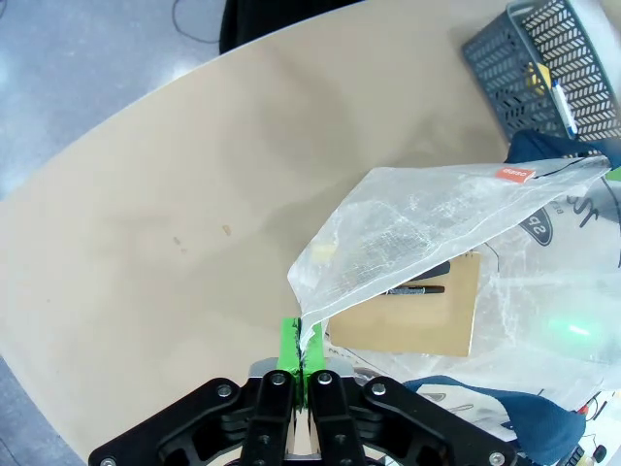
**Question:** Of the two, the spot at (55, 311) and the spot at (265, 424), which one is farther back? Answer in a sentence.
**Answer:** I think the spot at (55, 311).

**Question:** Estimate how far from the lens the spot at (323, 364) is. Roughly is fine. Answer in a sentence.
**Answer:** It's about 12 cm away.

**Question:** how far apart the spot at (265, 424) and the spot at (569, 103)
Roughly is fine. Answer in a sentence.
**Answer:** I get 45 cm.

